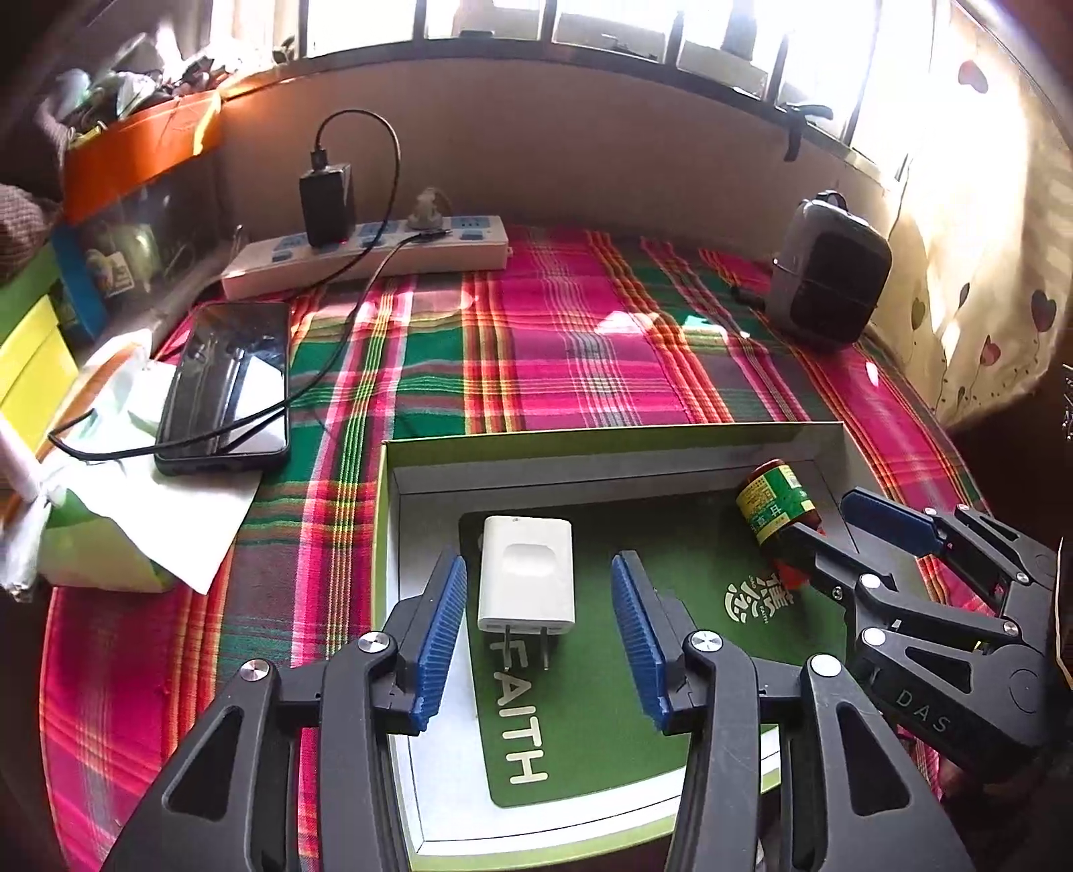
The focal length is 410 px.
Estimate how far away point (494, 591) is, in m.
0.132
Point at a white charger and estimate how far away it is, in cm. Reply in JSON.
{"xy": [527, 555], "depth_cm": 14.1}
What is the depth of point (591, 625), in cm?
14.7
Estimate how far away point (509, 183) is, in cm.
38.8
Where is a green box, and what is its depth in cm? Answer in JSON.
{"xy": [437, 492], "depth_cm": 17.3}
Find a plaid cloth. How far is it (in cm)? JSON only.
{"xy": [594, 328], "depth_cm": 27.5}
